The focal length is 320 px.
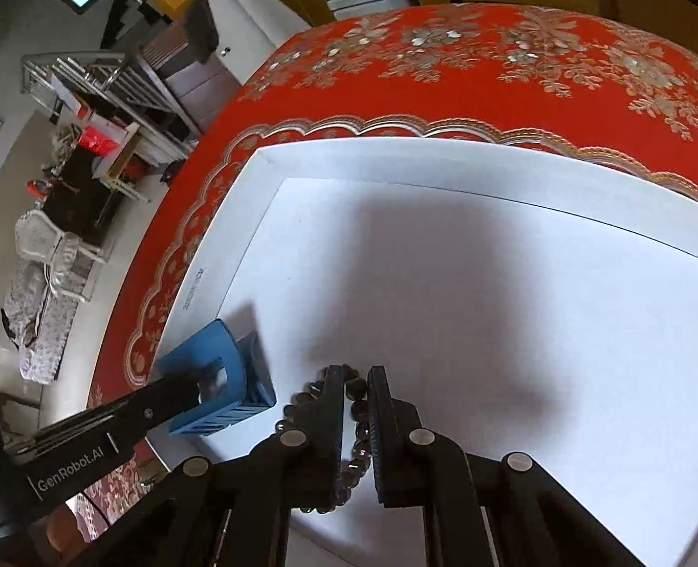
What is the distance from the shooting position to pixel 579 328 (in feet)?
0.355

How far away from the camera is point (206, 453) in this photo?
16.2 cm

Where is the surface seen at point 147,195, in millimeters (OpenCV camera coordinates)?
(-1710, -767, 2215)

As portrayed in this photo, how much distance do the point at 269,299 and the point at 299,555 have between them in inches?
5.62

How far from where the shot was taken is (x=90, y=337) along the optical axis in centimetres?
192.9

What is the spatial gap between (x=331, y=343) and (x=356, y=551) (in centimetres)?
10.6

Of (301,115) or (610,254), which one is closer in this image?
(610,254)

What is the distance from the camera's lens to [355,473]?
0.120 m

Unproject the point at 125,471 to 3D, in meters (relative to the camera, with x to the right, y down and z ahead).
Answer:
(-0.206, 0.169, 0.195)

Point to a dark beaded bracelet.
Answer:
(354, 465)

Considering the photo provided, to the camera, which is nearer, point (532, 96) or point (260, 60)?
point (532, 96)

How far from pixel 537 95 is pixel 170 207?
13.97 inches

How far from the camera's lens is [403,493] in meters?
0.060

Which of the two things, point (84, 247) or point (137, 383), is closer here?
point (137, 383)

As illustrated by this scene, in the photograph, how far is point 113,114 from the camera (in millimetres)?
1683

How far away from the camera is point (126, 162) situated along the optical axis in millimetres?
1828

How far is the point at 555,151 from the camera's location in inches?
5.58

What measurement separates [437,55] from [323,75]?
11.7cm
